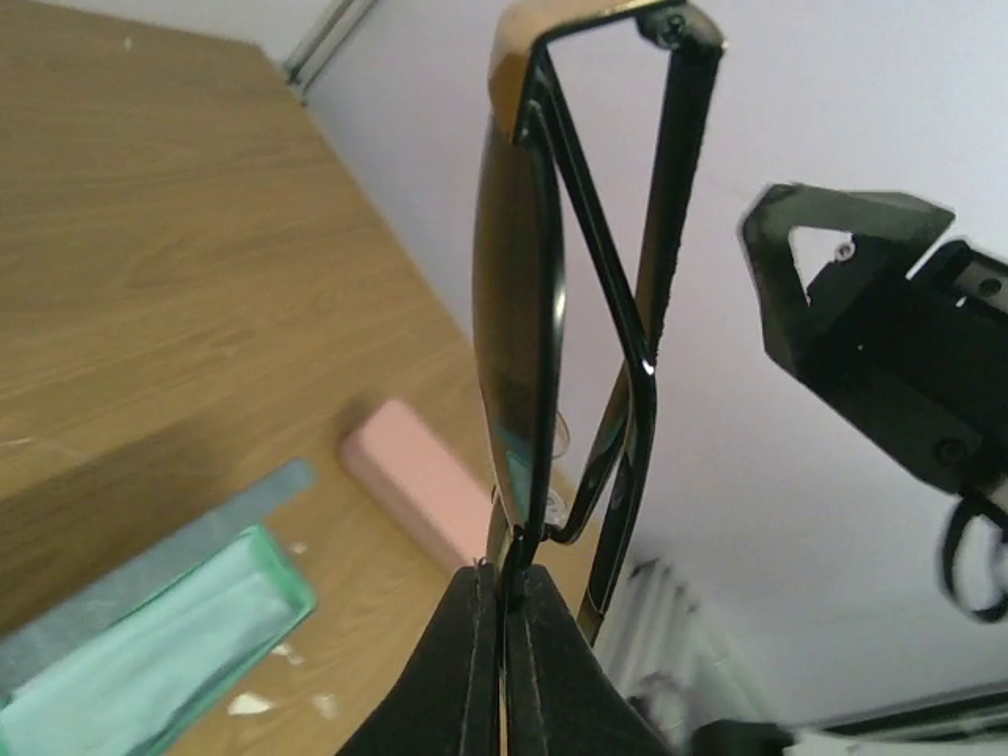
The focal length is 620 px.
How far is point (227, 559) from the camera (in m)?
0.354
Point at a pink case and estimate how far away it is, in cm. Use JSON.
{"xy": [394, 452], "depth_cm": 46.6}
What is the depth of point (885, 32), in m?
0.517
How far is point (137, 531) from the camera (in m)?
0.332
